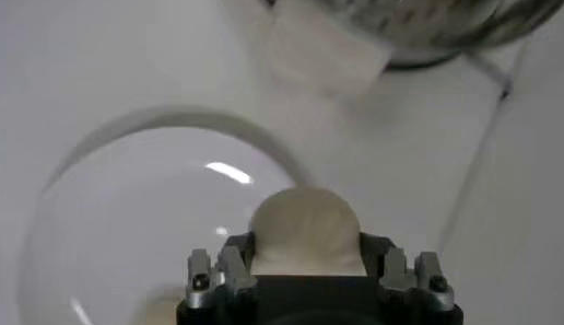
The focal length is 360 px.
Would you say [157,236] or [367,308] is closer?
[367,308]

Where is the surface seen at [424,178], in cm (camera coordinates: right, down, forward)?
(21.0, 2.4, 52.2)

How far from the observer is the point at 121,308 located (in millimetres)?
423

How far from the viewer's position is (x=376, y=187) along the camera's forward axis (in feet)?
1.647

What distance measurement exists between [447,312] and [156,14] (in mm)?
405

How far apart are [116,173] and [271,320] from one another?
323mm

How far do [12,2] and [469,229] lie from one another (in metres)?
0.656

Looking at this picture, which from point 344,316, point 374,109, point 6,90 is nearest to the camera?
point 344,316

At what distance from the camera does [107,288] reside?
1.369ft

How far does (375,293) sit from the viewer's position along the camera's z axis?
15.4 centimetres

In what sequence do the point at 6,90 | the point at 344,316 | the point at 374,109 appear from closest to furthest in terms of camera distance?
the point at 344,316, the point at 6,90, the point at 374,109

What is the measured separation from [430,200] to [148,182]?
393mm

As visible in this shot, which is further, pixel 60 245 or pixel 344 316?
pixel 60 245

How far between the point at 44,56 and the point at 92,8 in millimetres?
72

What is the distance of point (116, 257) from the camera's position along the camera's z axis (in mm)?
416

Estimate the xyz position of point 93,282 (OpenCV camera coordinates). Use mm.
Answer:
(-215, 137, 412)

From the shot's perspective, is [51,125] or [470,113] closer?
[51,125]

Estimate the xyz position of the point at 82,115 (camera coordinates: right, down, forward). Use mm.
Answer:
(-220, -52, 397)

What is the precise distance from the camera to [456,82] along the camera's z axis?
0.520 meters

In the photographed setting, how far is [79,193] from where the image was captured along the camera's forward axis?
39.4 centimetres

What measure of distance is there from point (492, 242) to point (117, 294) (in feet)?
1.808

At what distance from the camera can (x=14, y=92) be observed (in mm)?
378

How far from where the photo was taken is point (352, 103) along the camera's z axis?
0.479m
